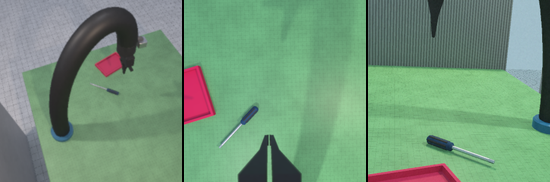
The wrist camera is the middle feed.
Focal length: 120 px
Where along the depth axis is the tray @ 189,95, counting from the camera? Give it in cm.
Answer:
30 centimeters
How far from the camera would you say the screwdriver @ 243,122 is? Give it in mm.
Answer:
294 millimeters
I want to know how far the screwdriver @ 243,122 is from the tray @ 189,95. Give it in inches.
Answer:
6 inches
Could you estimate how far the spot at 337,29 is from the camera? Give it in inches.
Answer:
13 inches
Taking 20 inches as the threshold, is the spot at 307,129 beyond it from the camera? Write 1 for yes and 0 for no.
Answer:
0
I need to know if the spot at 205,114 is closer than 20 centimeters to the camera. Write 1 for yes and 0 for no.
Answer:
0
